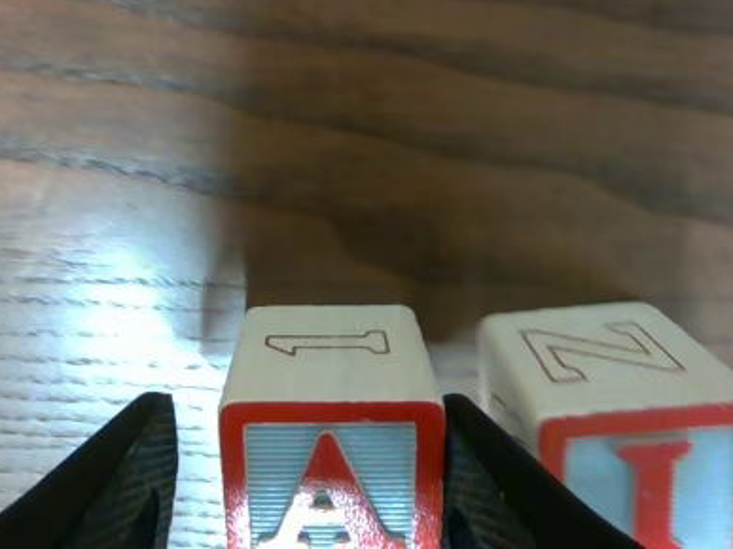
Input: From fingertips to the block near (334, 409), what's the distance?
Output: About 1.8 cm from the block near (334, 409).
